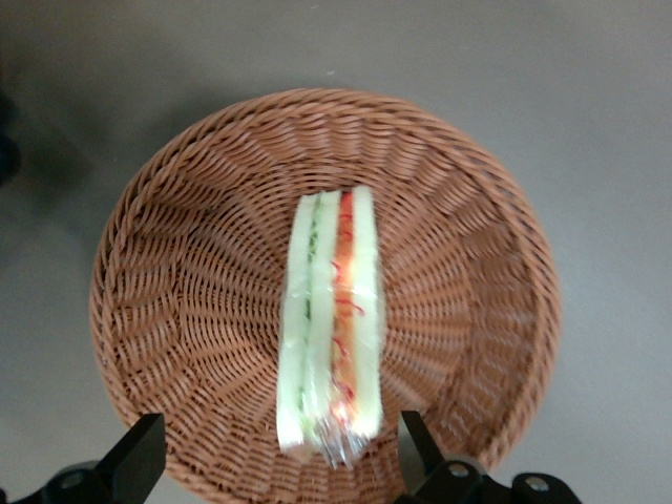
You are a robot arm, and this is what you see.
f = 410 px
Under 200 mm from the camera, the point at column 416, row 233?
nope
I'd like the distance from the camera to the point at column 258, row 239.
284 mm
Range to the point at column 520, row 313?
260 mm
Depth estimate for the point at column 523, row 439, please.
326 mm
